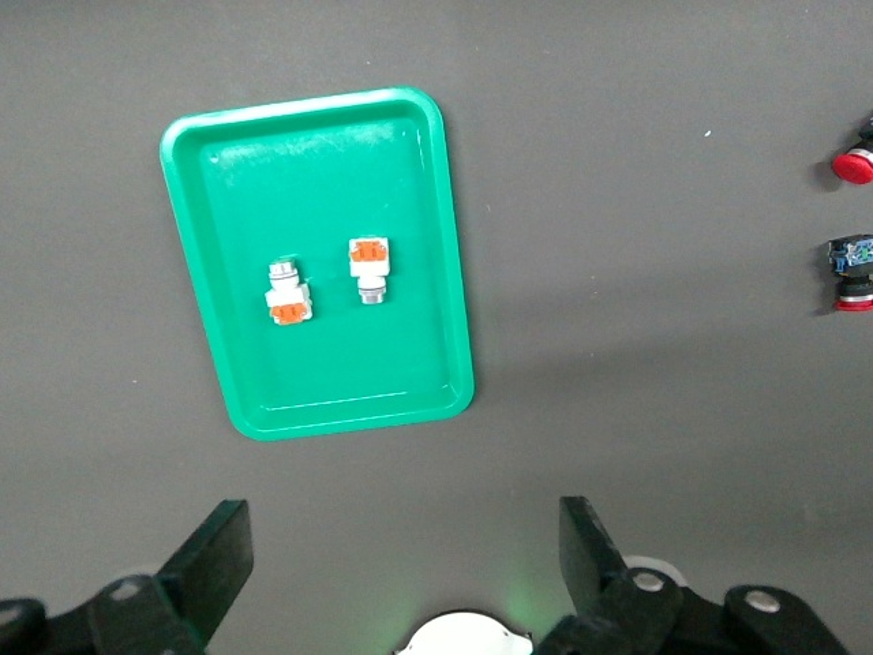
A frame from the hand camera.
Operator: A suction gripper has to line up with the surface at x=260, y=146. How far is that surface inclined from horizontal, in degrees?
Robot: 3°
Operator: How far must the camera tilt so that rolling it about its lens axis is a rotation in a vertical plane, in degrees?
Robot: 74°
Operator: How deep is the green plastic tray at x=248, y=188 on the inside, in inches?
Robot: 1.1 in
